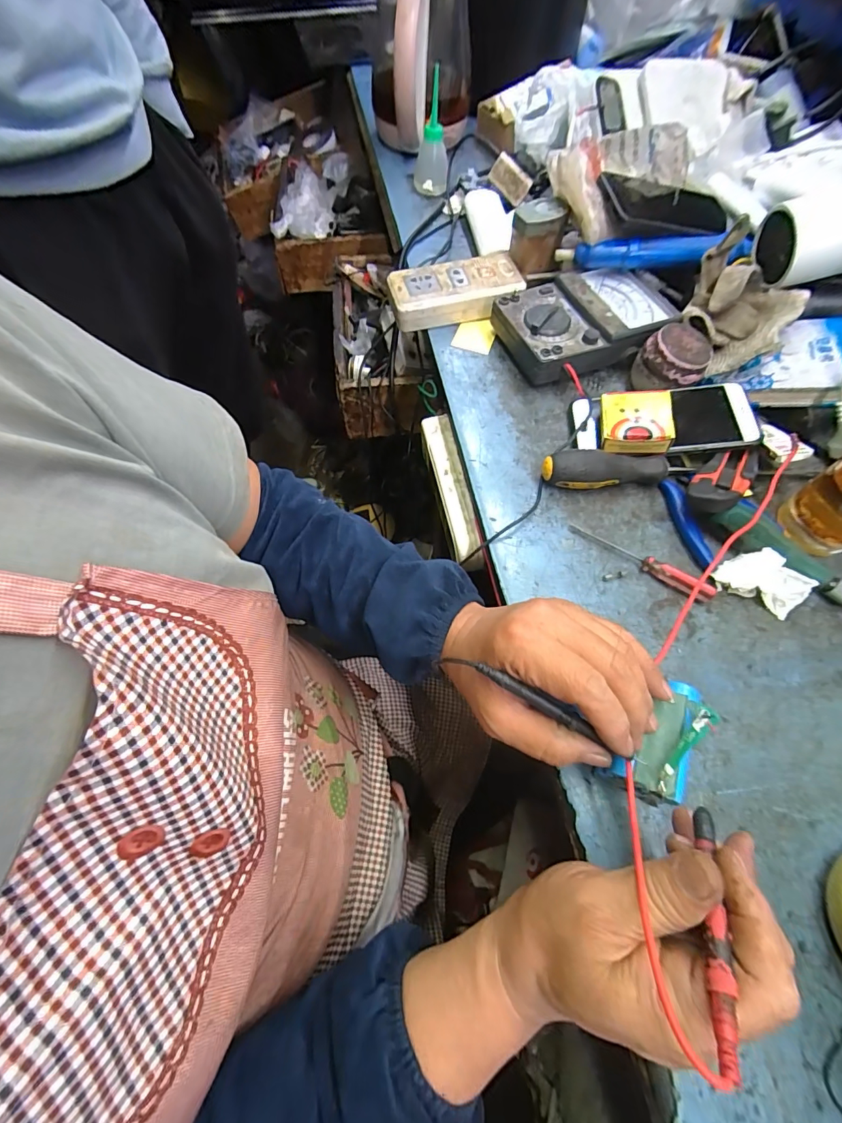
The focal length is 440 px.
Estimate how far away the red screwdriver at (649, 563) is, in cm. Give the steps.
Edges: (569, 531), (716, 594)
True size across the view ≈ 13.2 cm
Apparent size = √((716 - 569)² + (594 - 531)²) = 160 px
Depth = focal length × true size / apparent size = 440 × 13.2 / 160 = 36.3 cm
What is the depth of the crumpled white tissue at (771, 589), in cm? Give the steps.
Edges: (724, 560), (794, 610)
True size across the view ≈ 6.9 cm
Apparent size = √((794 - 724)² + (610 - 560)²) = 86 px
Depth = focal length × true size / apparent size = 440 × 6.9 / 86 = 35.3 cm
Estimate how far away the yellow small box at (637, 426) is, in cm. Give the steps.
Edges: (599, 423), (674, 423)
True size across the view ≈ 6.8 cm
Apparent size = 674 - 599 = 75 px
Depth = focal length × true size / apparent size = 440 × 6.8 / 75 = 39.9 cm
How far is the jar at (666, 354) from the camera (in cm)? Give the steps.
Edges: (636, 355), (712, 355)
True size across the view ≈ 7.6 cm
Apparent size = 712 - 636 = 76 px
Depth = focal length × true size / apparent size = 440 × 7.6 / 76 = 44.0 cm
